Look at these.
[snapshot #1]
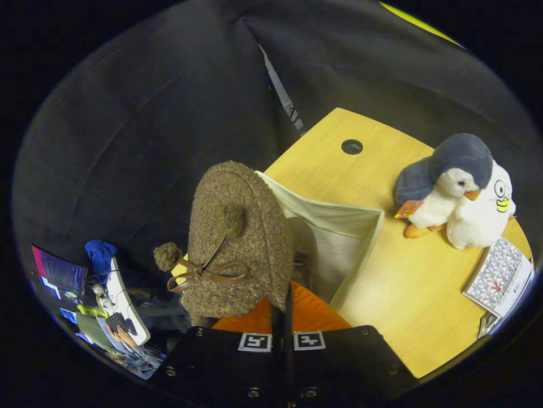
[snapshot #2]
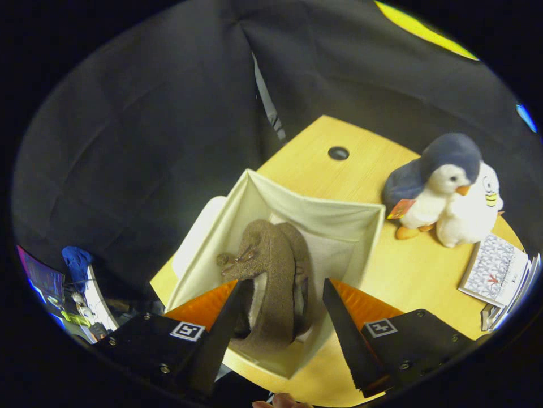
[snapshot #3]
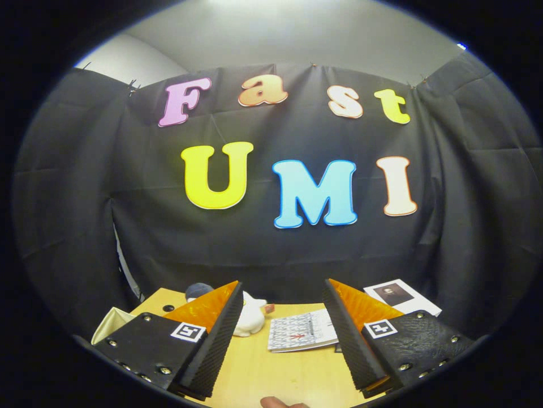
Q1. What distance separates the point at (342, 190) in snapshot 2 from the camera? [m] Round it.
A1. Depth: 0.40 m.

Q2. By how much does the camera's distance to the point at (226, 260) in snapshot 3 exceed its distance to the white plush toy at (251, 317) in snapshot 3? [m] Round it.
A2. Around 0.31 m deeper.

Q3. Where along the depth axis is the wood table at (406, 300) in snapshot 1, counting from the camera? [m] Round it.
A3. I'd estimate 0.24 m.

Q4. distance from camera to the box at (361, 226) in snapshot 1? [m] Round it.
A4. The box at (361, 226) in snapshot 1 sits about 0.25 m away.

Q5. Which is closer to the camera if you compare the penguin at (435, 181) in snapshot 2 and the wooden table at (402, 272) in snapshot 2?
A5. It's the penguin.

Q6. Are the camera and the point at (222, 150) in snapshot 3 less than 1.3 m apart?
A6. yes

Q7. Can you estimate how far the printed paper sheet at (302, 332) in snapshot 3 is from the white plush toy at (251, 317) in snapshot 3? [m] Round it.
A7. About 0.16 m.

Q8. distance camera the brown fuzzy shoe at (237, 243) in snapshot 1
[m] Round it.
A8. 0.13 m.

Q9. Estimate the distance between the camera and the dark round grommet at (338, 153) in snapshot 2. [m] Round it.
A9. Close to 0.46 m.

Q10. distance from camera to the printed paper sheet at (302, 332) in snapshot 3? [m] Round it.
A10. I'd say 0.41 m.

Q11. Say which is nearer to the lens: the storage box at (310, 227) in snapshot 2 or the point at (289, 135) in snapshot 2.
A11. The storage box at (310, 227) in snapshot 2.

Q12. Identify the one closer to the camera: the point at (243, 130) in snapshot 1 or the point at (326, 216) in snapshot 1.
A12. The point at (326, 216) in snapshot 1, I think.

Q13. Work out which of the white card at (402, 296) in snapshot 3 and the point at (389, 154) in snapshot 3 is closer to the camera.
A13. The white card at (402, 296) in snapshot 3.

